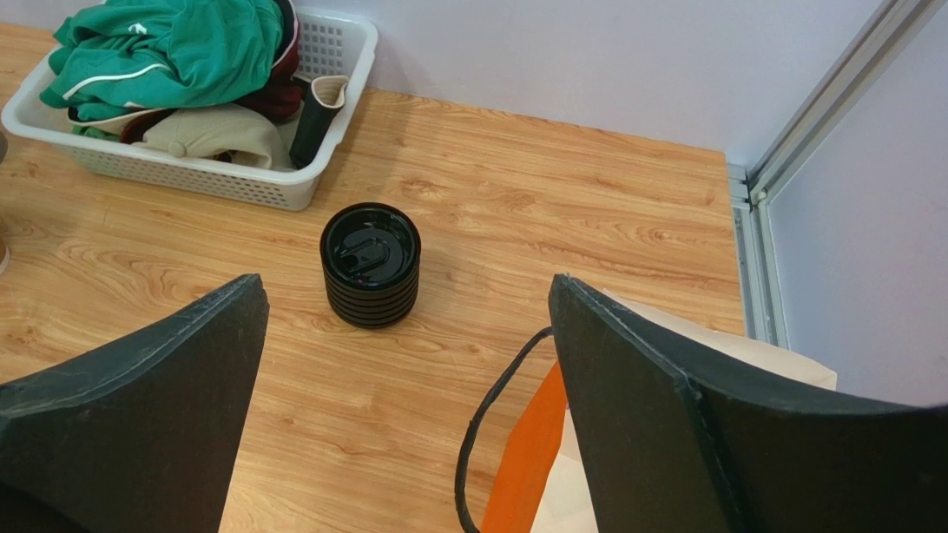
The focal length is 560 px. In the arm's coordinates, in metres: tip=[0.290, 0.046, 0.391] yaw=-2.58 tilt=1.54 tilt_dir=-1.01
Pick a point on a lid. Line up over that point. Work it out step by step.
Lid: at (370, 246)
Where the gripper would land: (398, 531)
Gap right in the image ≈ -0.030 m
Gap up in the image ≈ 0.222 m
Image right, in the arm's axes = (cos(yaw), sin(yaw)) = (cos(-2.58), sin(-2.58)) = (-0.846, -0.533)
Image up, in the arm's axes = (-sin(yaw), cos(yaw)) = (0.533, -0.846)
Move = gap right × image right + gap up × image up = -0.030 × (-0.846, -0.533) + 0.222 × (0.533, -0.846) = (0.144, -0.172) m
New position = tip + move = (0.290, 0.046) + (0.144, -0.172) = (0.434, -0.126) m
Distance to move = √(0.144² + (-0.172)²) = 0.224 m
Lined up before the move (within 0.02 m)? 0.224 ≥ 0.02, so no
